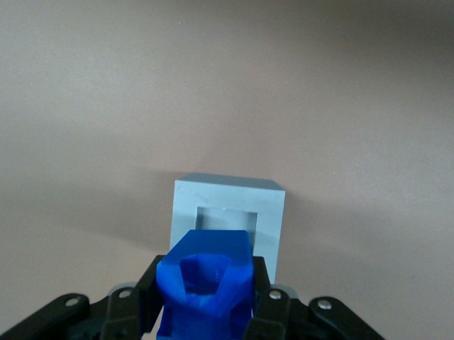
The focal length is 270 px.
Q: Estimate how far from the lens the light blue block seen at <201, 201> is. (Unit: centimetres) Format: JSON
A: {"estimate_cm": 22.4}
